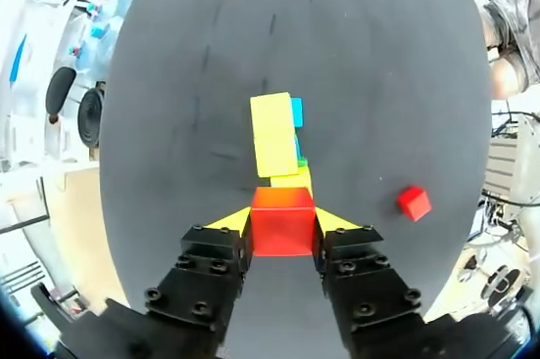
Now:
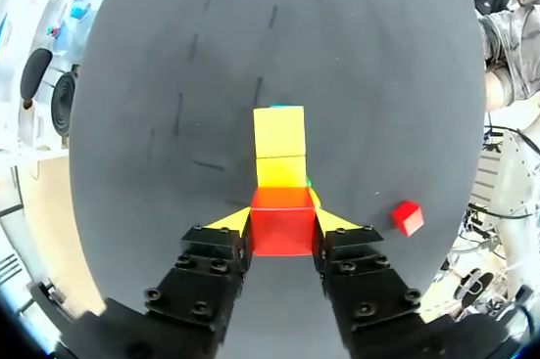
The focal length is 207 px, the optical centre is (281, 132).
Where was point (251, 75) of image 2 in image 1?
[257, 78]
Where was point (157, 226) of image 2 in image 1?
[178, 218]
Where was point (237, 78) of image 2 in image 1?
[245, 81]
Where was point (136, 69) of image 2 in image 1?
[156, 79]
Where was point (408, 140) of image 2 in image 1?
[408, 128]
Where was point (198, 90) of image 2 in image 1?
[212, 94]
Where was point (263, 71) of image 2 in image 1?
[266, 74]
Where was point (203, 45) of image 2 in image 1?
[213, 55]
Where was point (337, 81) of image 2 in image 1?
[335, 77]
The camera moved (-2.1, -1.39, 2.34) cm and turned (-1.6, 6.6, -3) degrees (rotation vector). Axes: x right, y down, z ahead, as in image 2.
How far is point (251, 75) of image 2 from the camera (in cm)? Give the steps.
Match in image 1: (257, 78)
Lens distortion: small
Without the rotation = (257, 78) rotated by (1.6, -6.6, 3) degrees = (235, 69)
Shift in x = 235 - 251 = -16 px
Pixels from centre = 235 - 281 = -46 px
Depth = (focal length * move right - pixels from centre * move ahead) / shift = (207 * (-2.1) - (-46) * 2.34) / (-16) = (-434.7 - (-107.64)) / (-16) = -327.06 / (-16) = 20.4 cm
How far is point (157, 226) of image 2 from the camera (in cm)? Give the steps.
Match in image 1: (178, 218)
Lens distortion: too large to triangulate
Estimated depth: about 21.1 cm
